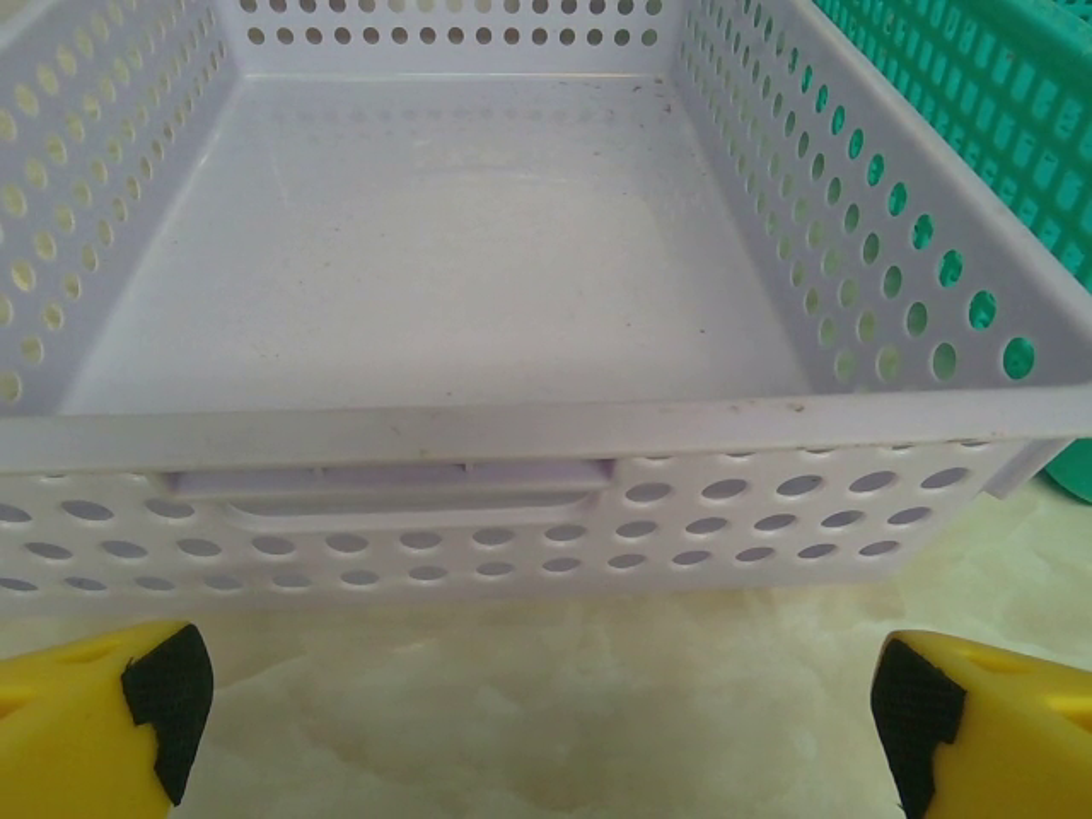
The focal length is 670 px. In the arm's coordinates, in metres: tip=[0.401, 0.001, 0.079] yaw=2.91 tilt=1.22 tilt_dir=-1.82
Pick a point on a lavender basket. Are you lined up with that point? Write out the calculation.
Lavender basket: at (511, 427)
Where the gripper would land, going straight down: (524, 789)
Error right in the picture ~ -0.005 m
Error up in the picture ~ 0.027 m
Picture right, in the arm's axes = (cos(yaw), sin(yaw)) = (cos(2.91), sin(2.91)) = (-0.973, 0.230)
Picture up, in the arm's axes = (-sin(yaw), cos(yaw)) = (-0.230, -0.973)
Move = error right * picture right + error up * picture up = -0.005 * (-0.973, 0.230) + 0.027 * (-0.230, -0.973) = (-0.001, -0.027) m
New position = tip + move = (0.401, 0.001) + (-0.001, -0.027) = (0.400, -0.026) m
Distance to move = sqrt((-0.001)**2 + (-0.027)**2) = 0.027 m
Lined up (within 0.02 m)? 0.027 >= 0.02, so no
